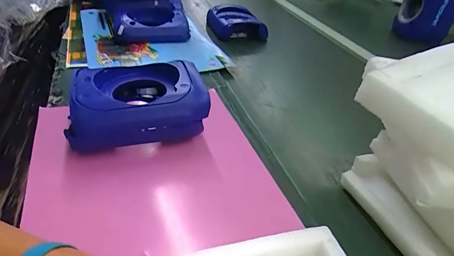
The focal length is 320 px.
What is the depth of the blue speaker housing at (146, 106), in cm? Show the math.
Opposite edges: (69, 111), (210, 100)
Actual size ≈ 25.8 cm
Apparent size = √((210 − 69)² + (111 − 100)²) = 141 px
Distance from the camera = focal length × actual size ÷ apparent size = 320 × 25.8 ÷ 141 = 58.6 cm
